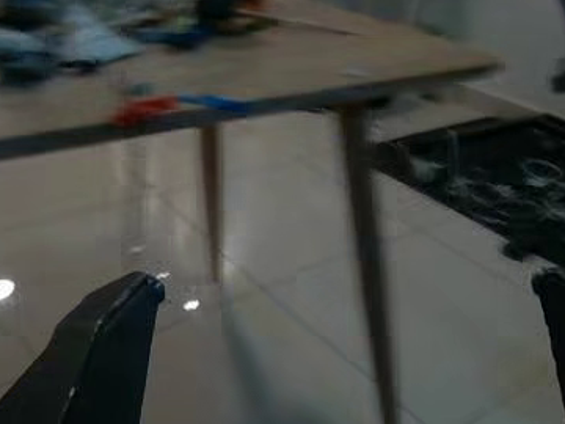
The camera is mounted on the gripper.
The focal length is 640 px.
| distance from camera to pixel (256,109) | 59.0 centimeters |
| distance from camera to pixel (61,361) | 7.9 centimeters |
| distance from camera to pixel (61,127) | 50.3 centimeters |
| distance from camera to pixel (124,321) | 9.3 centimeters |
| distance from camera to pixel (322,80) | 66.3 centimeters |
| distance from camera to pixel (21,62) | 61.8 centimeters |
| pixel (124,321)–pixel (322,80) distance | 59.4 centimeters |
